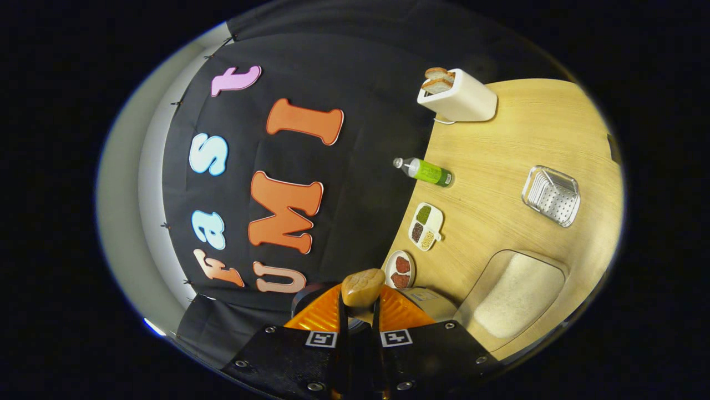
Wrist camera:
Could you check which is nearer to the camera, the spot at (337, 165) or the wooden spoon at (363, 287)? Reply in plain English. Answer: The nearer to the camera, of the spot at (337, 165) and the wooden spoon at (363, 287), is the wooden spoon at (363, 287).
